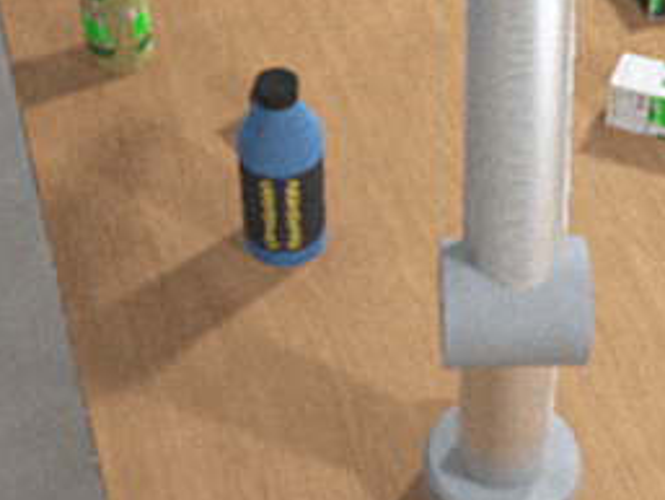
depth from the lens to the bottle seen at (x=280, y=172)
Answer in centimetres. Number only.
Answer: 114.7
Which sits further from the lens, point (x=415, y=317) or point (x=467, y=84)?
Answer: point (x=415, y=317)
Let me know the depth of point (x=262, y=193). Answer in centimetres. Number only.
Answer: 116.5
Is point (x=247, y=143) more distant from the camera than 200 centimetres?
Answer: Nope.
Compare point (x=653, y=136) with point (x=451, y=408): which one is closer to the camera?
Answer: point (x=451, y=408)
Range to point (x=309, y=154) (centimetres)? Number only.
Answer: 114.7
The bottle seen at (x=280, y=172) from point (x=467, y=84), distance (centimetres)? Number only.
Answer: 28.5
